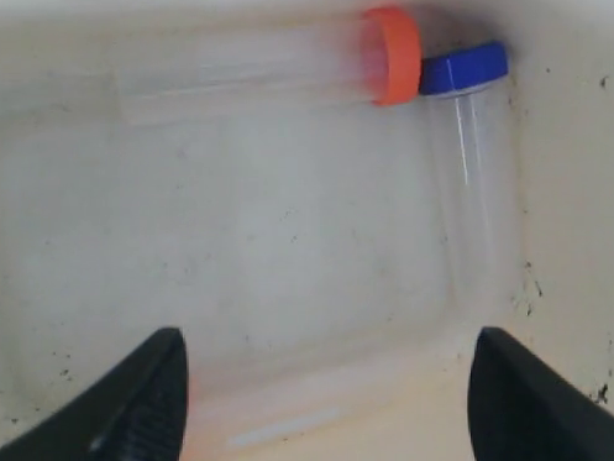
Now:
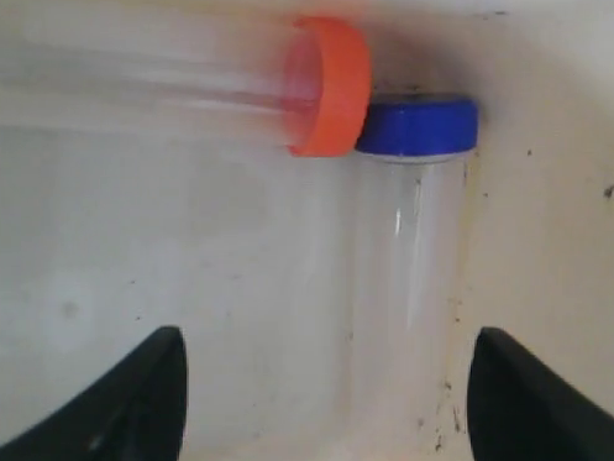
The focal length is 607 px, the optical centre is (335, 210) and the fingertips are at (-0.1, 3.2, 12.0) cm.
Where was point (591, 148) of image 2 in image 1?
[587, 55]
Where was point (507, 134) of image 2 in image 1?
[530, 61]
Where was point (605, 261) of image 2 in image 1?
out of view
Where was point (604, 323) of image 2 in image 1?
out of view
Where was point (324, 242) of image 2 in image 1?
[411, 167]
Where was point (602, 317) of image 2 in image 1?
out of view
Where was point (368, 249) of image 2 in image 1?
[444, 167]
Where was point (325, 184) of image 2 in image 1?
[406, 124]
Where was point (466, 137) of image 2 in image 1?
[498, 69]
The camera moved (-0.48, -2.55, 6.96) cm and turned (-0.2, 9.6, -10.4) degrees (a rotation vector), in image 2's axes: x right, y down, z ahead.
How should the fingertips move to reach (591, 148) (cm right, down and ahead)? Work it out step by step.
In image 1: (587, 55)
Lens distortion: small
Without the rotation = (587, 55) rotated by (0.2, -9.6, 10.4) degrees = (497, 98)
Parallax in x = 497 − 591 = -94 px
Pixels from centre = 497 − 335 = 162 px
Depth = (focal length × move right − pixels from centre × move ahead) / parallax = (607 × (-0.48) − 162 × 6.96) / (-94) = (-291.36 − 1127.52) / (-94) = -1418.88 / (-94) = 15.1 cm
Right of the camera = (x − centre x) × depth / focal length = (591 − 335) × 15.1 / 607 = 6.4 cm
Down from the camera = (y − centre y) × depth / focal length = (148 − 210) × 15.1 / 607 = -1.5 cm
From the fingertips = (right, down, depth) − fingertips = (6.4, -1.5, 15.1) − (-0.1, 3.2, 12.0) = (6.5, -4.7, 3.1) cm
Would the fingertips close on that exact spot? no
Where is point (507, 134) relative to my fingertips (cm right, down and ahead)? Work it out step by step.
In image 1: (530, 61)
Lens distortion: small
Without the rotation = (530, 61) rotated by (0.2, -9.6, 10.4) degrees = (446, 92)
Parallax in x = 446 − 507 = -61 px
Pixels from centre = 446 − 335 = 111 px
Depth = (focal length × move right − pixels from centre × move ahead) / parallax = (607 × (-0.48) − 111 × 6.96) / (-61) = (-291.36 − 772.56) / (-61) = -1063.92 / (-61) = 17.4 cm
Right of the camera = (x − centre x) × depth / focal length = (507 − 335) × 17.4 / 607 = 4.9 cm
Down from the camera = (y − centre y) × depth / focal length = (134 − 210) × 17.4 / 607 = -2.2 cm
From the fingertips = (right, down, depth) − fingertips = (4.9, -2.2, 17.4) − (-0.1, 3.2, 12.0) = (5.0, -5.4, 5.4) cm
Would the fingertips close on that exact spot? no
